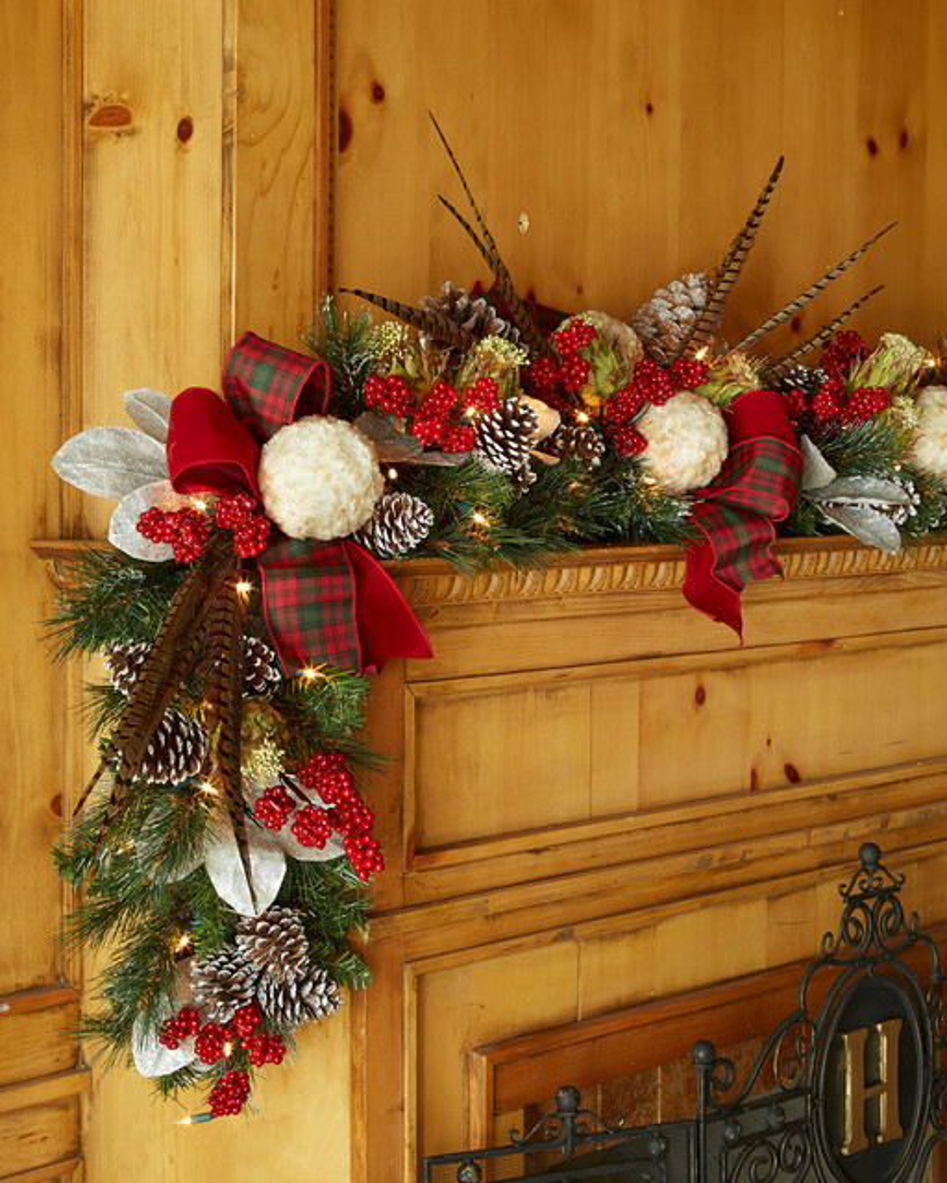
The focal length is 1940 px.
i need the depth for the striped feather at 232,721 ~59.1in
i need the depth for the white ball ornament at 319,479 ~60.7in
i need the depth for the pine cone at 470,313 ~67.0in
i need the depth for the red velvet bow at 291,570 ~61.2in
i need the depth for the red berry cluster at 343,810 ~61.6in
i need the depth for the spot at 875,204 ~86.1in
